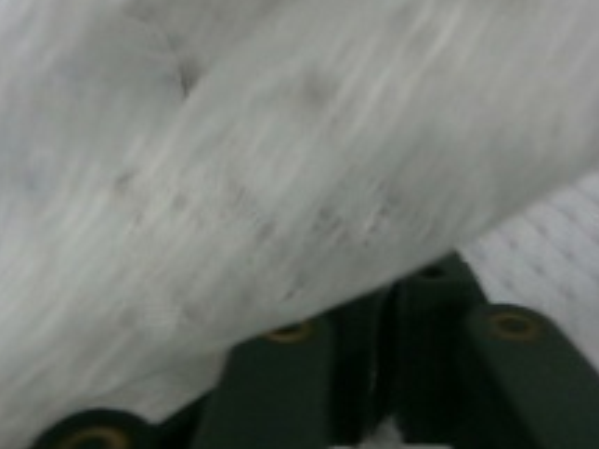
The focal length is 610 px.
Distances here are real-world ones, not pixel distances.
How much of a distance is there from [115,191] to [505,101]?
6.1cm

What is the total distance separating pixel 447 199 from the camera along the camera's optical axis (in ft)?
0.303

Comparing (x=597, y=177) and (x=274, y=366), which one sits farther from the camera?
(x=597, y=177)

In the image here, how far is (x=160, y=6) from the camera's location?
0.299 ft

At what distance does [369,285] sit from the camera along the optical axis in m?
0.089

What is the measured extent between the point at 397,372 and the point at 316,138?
35mm

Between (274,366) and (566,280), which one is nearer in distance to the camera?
(274,366)

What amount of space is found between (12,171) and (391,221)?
0.185ft

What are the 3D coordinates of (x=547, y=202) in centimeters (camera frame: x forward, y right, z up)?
(10.2, 4.2, 0.4)

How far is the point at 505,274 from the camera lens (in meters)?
0.105

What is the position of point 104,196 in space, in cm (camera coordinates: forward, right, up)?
(8.9, -2.9, 0.4)

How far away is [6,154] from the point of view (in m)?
0.089

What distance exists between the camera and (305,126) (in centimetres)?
8.9

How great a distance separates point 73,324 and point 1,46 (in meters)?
0.043

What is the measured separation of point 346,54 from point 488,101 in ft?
0.076

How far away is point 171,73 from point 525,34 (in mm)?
56

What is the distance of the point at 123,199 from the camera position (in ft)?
0.291

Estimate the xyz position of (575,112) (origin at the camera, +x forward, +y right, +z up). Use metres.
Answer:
(0.095, 0.044, 0.018)

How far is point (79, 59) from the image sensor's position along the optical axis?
0.090 m

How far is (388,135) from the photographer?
90 millimetres
